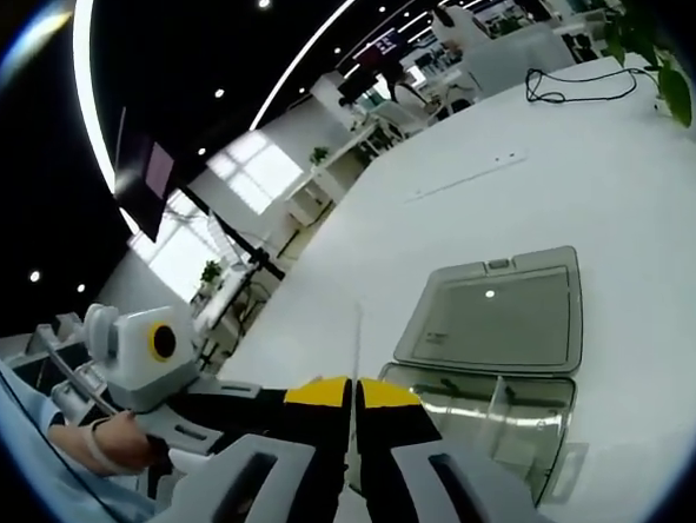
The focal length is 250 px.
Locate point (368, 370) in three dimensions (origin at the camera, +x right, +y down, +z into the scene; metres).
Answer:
(0.024, 0.130, 0.278)

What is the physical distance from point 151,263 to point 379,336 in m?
4.869

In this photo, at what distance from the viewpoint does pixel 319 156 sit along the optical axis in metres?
4.078

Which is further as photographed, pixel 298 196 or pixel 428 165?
pixel 298 196

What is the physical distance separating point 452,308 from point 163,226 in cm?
504.4

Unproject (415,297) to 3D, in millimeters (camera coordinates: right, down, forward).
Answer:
(87, 46, 313)

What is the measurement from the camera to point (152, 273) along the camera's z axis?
352.8cm

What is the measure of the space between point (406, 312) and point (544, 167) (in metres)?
0.306

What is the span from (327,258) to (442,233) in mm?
344

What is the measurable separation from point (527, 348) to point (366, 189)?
796mm

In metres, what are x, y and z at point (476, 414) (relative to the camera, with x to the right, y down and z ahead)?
(0.102, 0.121, 0.152)

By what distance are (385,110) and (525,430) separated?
217.5 centimetres

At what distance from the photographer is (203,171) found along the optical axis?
4192mm

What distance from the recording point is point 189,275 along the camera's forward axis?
12.789ft

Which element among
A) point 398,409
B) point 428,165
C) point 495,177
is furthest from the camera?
point 428,165

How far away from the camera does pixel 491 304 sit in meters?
0.193

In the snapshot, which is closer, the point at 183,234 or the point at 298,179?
the point at 183,234

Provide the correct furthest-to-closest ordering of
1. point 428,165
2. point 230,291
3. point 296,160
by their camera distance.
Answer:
1. point 296,160
2. point 230,291
3. point 428,165

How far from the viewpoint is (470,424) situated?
14.9 cm

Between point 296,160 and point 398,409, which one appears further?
point 296,160

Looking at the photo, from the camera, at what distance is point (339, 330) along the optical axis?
380mm

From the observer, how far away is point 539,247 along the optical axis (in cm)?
21.0

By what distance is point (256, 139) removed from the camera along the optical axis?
4797 millimetres
